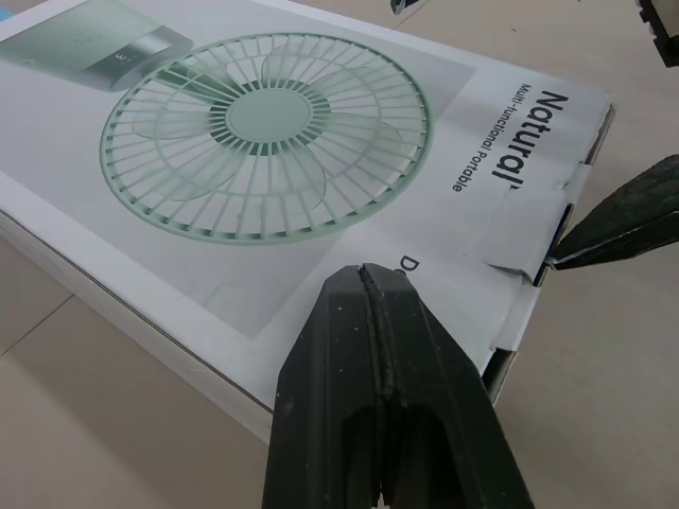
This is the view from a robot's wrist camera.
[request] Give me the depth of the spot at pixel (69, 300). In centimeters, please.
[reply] 19.0
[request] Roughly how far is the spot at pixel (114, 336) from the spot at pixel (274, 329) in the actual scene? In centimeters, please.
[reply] 12.4
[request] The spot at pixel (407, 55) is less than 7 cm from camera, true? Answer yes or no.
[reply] No.
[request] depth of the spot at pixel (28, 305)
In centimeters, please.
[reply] 18.9
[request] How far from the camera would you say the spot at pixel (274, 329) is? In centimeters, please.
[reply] 8.9
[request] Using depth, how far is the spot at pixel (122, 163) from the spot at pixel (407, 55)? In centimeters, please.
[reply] 10.6
